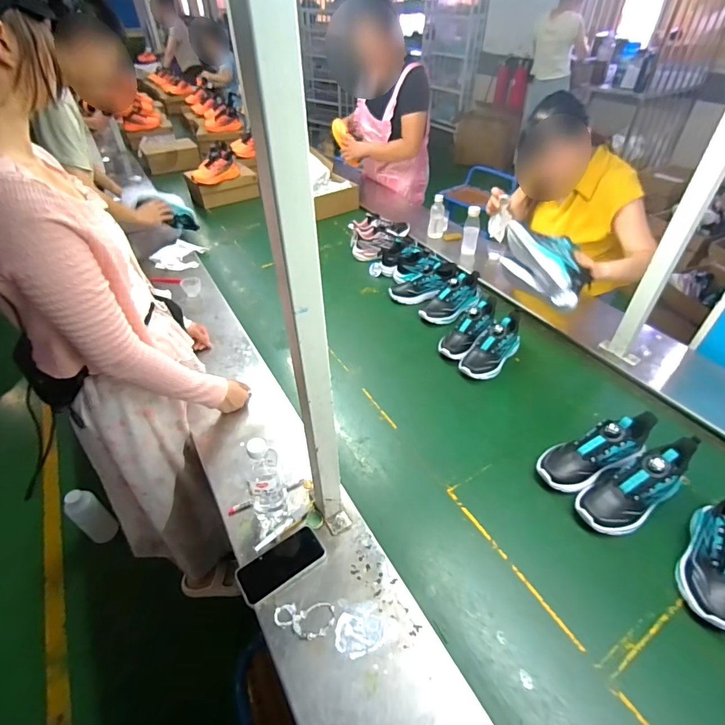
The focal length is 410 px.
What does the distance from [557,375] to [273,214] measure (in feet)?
3.12

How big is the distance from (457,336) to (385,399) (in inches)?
11.14

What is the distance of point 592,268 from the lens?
3.469 feet

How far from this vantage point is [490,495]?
0.85 m

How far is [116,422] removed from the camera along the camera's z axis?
84.3 cm

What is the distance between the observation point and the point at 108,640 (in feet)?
4.04

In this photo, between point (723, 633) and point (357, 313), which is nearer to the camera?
point (723, 633)

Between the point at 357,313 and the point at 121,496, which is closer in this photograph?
the point at 121,496

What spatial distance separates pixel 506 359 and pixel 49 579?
62.58 inches

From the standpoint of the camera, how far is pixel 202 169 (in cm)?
184.1

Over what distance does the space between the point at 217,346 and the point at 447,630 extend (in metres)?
0.90

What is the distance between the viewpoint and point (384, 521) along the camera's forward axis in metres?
0.81

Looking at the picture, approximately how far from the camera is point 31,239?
584 mm

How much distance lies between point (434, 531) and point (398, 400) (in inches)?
13.44

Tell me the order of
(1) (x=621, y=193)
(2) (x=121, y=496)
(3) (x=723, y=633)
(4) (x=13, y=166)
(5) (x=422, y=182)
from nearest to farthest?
(4) (x=13, y=166)
(3) (x=723, y=633)
(2) (x=121, y=496)
(1) (x=621, y=193)
(5) (x=422, y=182)

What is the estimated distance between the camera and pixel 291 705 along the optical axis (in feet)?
1.93

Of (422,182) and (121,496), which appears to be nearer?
(121,496)

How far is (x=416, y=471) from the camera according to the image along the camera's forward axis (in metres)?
0.90

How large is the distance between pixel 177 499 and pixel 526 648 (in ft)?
2.55

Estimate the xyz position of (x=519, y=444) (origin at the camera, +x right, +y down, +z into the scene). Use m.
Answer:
(0.359, 0.187, 0.941)

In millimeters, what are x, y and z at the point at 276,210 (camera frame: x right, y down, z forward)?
(-82, -145, 394)

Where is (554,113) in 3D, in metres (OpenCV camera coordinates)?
(0.507, -0.656, 1.086)

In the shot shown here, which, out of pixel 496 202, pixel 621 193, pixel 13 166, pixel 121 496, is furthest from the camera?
pixel 496 202
